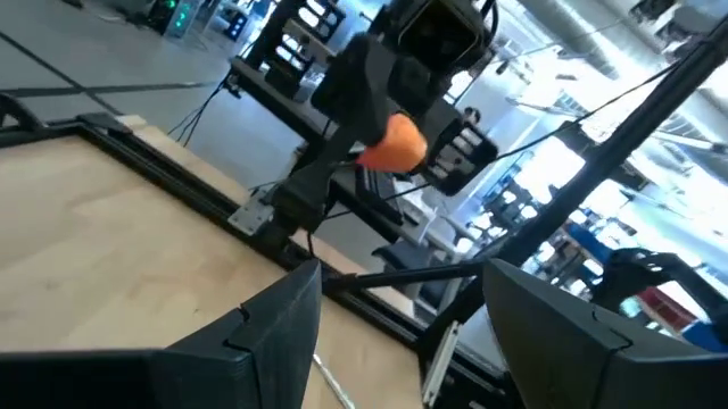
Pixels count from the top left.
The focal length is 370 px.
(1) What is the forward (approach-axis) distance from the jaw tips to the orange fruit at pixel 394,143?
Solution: 96 mm.
